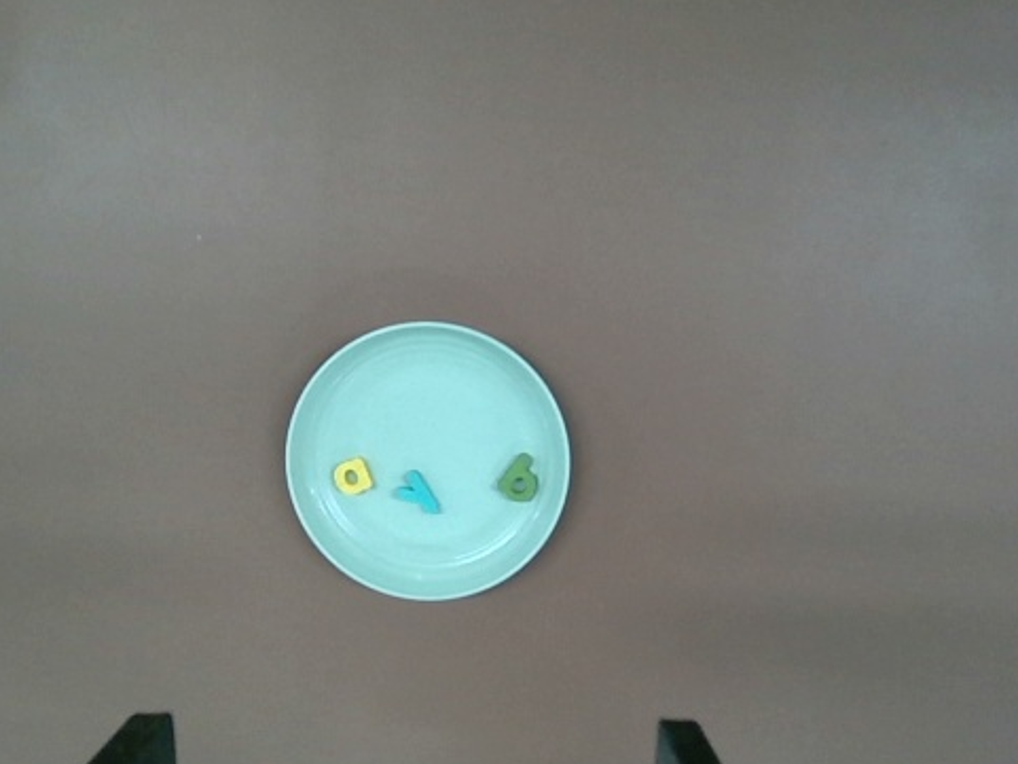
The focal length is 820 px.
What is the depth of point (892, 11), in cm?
52.9
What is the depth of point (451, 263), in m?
0.570
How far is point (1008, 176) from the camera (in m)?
0.544
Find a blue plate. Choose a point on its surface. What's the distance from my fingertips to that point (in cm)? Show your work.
Where the fingertips would meet: at (423, 737), depth ≈ 16.4 cm
Blue plate: at (426, 458), depth ≈ 59.1 cm
Forward = object depth - fingertip depth = 59.1 - 16.4 = 42.7 cm
Right of the fingertips ≈ -2.6 cm
Down from the fingertips ≈ -4.6 cm
Straight-line distance = √(forward² + right² + down²) = √(42.7² + (-2.6)² + (-4.6)²) = 43.0 cm
